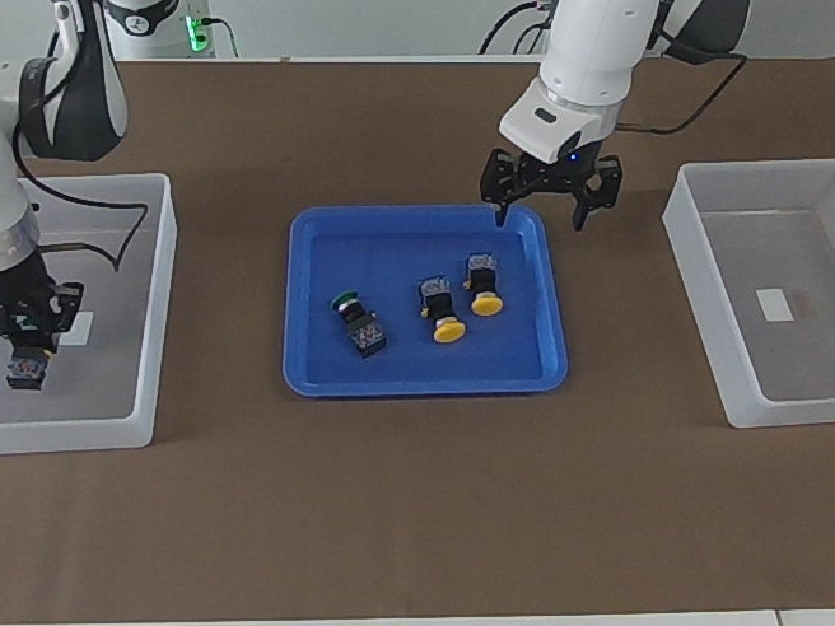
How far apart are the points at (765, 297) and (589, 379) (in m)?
0.267
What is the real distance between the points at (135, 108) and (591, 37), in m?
0.745
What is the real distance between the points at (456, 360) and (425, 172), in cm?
29.4
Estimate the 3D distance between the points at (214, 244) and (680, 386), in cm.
61.1
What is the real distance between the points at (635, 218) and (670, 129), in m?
0.181
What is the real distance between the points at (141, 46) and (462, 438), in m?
0.858
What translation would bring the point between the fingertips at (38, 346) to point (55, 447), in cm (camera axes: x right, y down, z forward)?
3.6, 10.5, -3.9
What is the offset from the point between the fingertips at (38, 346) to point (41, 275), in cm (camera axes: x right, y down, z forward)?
4.7, -9.1, -9.9
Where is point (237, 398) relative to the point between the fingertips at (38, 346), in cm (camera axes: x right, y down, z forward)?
22.9, 6.2, 0.6
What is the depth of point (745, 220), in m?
1.072
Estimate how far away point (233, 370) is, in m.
0.931
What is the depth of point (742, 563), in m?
0.816
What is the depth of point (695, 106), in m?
1.201
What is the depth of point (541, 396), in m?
0.921
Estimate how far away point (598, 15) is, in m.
0.669
